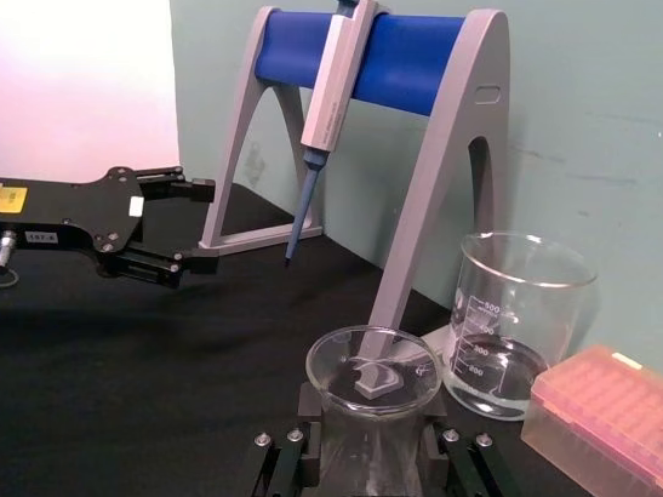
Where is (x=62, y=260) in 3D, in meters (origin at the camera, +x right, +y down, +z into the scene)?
(-0.291, 0.013, 0.523)

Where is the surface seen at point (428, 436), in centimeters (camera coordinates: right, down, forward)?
(2.9, 5.6, 14.1)

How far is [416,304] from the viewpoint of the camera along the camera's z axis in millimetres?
497

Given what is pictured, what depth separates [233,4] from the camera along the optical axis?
29.05 inches

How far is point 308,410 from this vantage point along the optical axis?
0.478 ft

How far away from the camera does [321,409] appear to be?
0.146 metres

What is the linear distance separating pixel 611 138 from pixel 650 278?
0.104 metres

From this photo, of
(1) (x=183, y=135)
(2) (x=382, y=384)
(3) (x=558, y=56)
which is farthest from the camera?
(1) (x=183, y=135)

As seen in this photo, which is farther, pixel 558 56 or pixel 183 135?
pixel 183 135

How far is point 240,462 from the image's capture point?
29.9 centimetres

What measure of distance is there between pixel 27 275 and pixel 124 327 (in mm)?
151

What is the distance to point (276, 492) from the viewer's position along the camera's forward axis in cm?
11.9

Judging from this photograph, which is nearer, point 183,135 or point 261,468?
point 261,468

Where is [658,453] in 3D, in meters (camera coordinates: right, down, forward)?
(0.185, 0.116, 0.261)

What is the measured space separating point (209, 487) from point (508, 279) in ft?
0.734

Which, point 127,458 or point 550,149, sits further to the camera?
point 550,149

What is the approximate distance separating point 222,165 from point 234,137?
1.41 inches

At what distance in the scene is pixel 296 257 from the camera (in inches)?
22.69

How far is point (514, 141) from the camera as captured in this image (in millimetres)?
399

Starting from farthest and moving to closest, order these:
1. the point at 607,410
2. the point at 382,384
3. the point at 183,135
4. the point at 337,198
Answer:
the point at 183,135 > the point at 337,198 > the point at 607,410 > the point at 382,384

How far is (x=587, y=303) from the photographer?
37.2cm

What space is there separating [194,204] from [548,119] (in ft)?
1.688

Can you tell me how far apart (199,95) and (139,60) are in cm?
15.2
